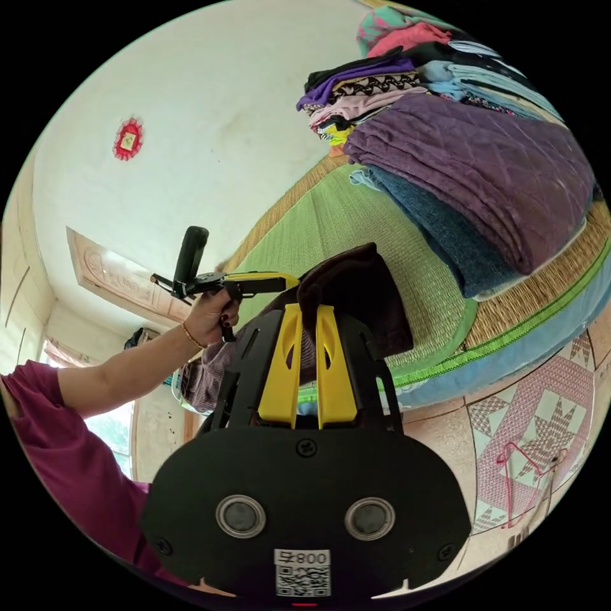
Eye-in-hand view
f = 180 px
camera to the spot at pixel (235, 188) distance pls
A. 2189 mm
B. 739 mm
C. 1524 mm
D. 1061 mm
D. 1061 mm
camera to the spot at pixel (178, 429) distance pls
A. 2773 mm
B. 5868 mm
A. 2773 mm
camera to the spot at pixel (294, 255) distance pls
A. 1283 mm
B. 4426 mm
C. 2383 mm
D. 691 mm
D. 691 mm
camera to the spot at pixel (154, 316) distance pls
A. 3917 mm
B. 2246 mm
B. 2246 mm
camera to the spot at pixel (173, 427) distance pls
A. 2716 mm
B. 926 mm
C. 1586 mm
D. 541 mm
A. 2716 mm
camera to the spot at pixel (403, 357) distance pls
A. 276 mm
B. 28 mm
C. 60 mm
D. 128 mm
A. 276 mm
